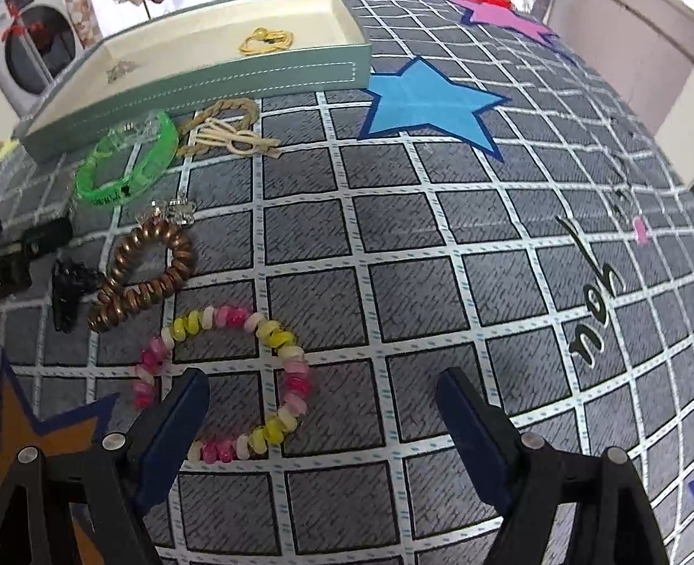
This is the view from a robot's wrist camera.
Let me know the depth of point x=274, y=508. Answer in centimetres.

9.9

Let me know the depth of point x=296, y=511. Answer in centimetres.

9.9

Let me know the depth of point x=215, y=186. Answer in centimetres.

16.3

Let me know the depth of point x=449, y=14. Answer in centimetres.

30.6

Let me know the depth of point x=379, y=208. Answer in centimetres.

15.7

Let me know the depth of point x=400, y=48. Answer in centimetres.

24.4

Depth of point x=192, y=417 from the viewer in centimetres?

9.0

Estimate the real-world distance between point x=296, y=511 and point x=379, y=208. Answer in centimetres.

13.5

